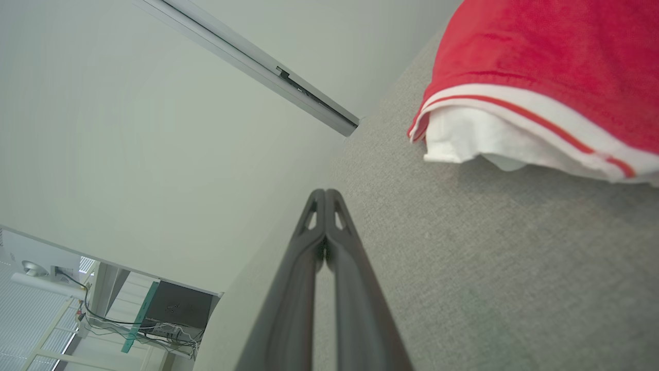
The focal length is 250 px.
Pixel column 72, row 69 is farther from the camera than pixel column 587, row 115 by 0.489 m.
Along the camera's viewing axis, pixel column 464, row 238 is 0.161 m out.
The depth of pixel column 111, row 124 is 0.667 m.
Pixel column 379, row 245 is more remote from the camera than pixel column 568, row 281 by 0.109 m.
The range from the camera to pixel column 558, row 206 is 0.128 m.
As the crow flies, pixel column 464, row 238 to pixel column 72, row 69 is 0.877 m.
